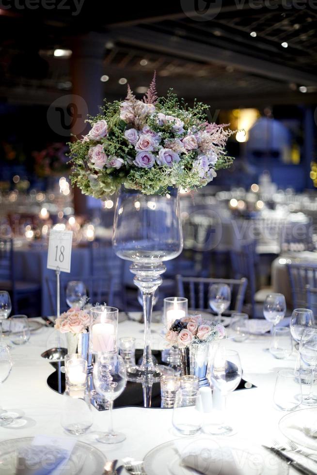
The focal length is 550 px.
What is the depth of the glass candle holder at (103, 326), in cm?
181.3
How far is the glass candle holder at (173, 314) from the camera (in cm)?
208.6
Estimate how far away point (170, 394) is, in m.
1.75
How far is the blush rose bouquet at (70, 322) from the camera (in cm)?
189.3
